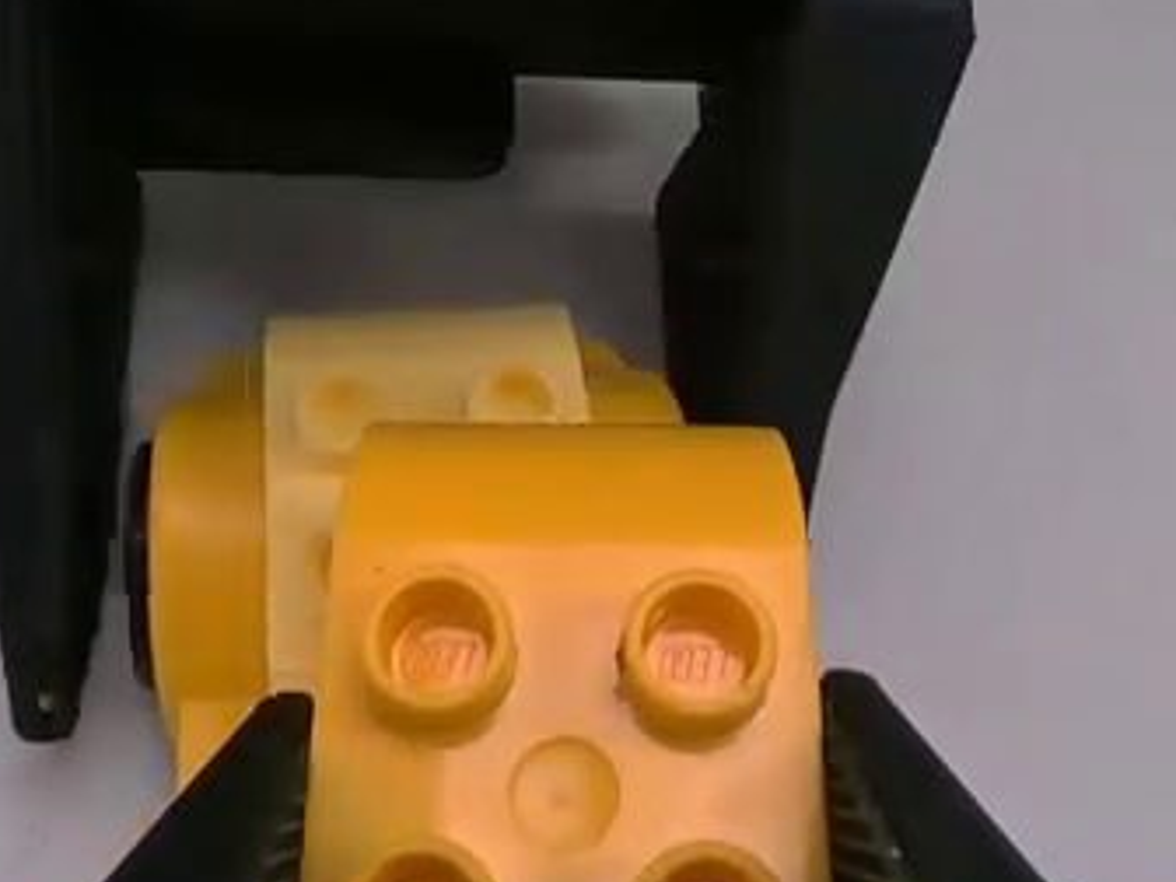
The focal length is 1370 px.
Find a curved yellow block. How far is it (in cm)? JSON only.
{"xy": [565, 796], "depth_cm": 7.9}
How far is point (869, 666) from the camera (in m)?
0.17
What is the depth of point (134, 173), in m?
0.17
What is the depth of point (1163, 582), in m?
0.18
